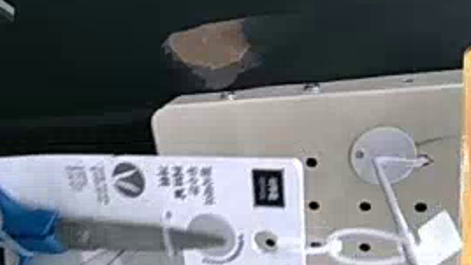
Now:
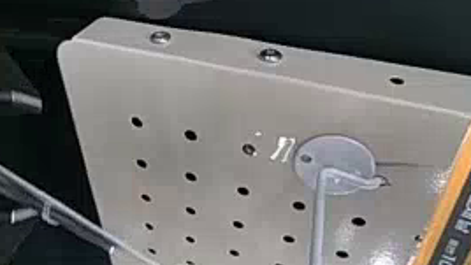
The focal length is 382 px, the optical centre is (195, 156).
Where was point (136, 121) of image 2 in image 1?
hidden
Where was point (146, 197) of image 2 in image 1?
hidden
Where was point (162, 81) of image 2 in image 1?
[235, 121]
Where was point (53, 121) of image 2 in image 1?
hidden
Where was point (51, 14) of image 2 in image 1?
[139, 104]
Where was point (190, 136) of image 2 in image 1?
hidden
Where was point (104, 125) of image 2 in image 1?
hidden
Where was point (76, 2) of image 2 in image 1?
[158, 90]
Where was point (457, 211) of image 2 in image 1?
out of view
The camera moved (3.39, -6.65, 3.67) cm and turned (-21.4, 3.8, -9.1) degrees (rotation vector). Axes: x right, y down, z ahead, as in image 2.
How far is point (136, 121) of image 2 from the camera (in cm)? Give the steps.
Match in image 1: hidden, so can't triangulate
Depth by eye: about 19.6 cm
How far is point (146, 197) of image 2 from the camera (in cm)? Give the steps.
Match in image 1: hidden, so can't triangulate
Depth by eye: about 23.6 cm
